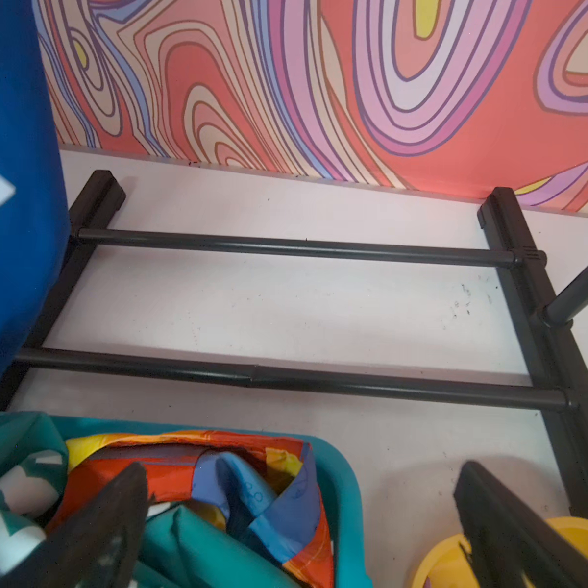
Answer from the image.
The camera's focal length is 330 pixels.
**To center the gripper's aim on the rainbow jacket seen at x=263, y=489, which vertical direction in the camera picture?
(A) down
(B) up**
A

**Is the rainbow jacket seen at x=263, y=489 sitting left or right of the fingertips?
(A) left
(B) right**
A

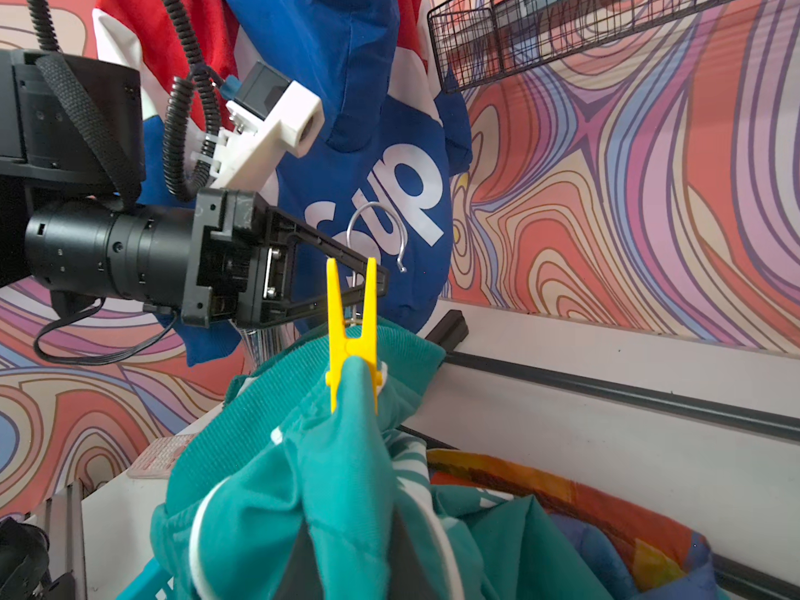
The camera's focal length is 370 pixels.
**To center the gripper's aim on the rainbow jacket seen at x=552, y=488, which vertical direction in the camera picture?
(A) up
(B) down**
B

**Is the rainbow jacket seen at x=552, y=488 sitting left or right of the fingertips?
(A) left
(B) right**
B

